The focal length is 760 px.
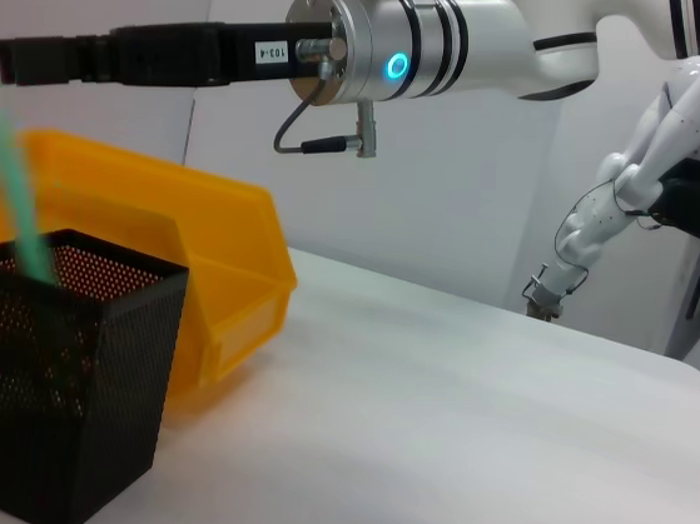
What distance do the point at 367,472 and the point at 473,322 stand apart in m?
0.336

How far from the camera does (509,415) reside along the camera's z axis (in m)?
0.557

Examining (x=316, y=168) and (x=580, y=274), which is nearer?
(x=316, y=168)

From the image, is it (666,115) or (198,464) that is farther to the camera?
(666,115)

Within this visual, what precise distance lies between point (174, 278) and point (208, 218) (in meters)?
0.195

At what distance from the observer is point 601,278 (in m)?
2.402

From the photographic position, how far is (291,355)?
57.3 cm

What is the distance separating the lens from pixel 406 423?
1.670 ft

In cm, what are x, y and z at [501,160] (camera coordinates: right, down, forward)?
(16.4, -11.0, 83.2)

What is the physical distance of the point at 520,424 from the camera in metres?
0.547

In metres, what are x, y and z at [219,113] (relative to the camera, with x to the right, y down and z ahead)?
(-0.150, -0.172, 0.875)

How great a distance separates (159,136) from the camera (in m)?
0.828

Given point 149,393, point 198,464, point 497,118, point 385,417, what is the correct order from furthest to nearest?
point 497,118, point 385,417, point 198,464, point 149,393

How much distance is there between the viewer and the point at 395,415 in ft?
1.691

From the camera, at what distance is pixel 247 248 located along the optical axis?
53.8 cm

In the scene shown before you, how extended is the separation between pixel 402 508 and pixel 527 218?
0.494 metres

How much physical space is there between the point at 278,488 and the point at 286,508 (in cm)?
1.7
